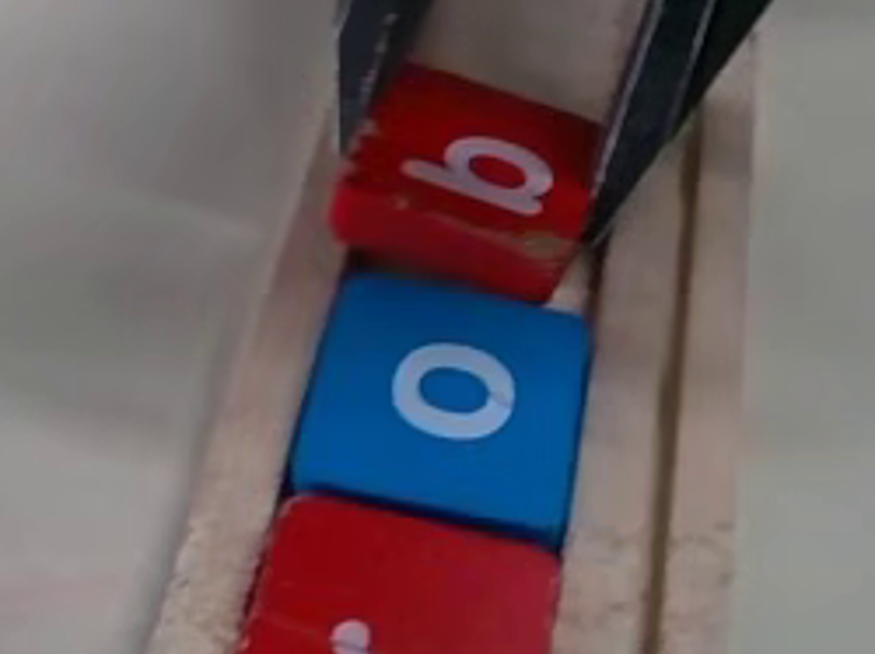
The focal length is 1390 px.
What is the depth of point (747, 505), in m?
0.16
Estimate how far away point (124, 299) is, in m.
0.18
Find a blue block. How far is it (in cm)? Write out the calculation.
Position in the image: (446, 393)
Endpoints: (312, 374), (575, 433)
Apparent span = √((575 − 312)² + (433 − 374)²) = 270 px
Actual span ≈ 3.1 cm
Depth = focal length × actual span / apparent span = 1390 × 3.1 / 270 = 16.0 cm
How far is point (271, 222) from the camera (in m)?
0.19
